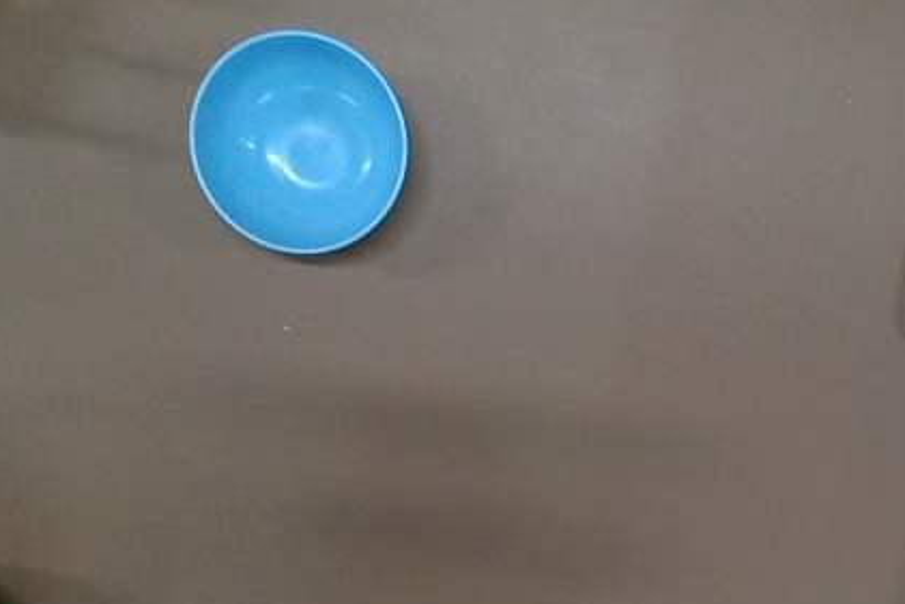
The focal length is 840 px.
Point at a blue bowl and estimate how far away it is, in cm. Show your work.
Location: (295, 125)
Edges: (298, 31), (298, 252)
Apparent span = 252 - 31 = 221 px
True span ≈ 13.6 cm
Distance from the camera = focal length * true span / apparent span = 840 * 13.6 / 221 = 51.7 cm
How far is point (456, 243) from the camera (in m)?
0.587
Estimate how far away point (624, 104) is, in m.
0.573
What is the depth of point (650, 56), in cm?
56.7
